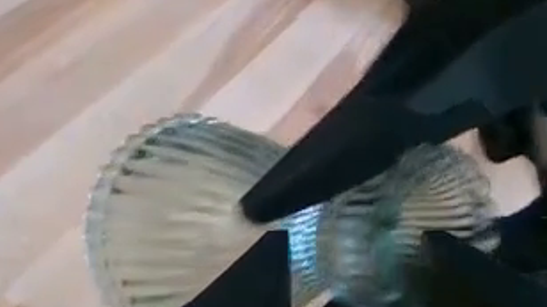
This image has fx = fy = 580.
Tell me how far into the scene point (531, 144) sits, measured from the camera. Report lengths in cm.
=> Point (531, 144) sits about 14.6 cm away.
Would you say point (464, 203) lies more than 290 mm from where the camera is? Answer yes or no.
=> no
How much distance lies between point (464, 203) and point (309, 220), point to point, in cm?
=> approx 3.5 cm
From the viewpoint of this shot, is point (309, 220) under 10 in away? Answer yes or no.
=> yes
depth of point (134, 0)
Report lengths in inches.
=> It's about 16.3 in away.
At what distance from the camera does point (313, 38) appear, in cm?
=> Approximately 47.2 cm.
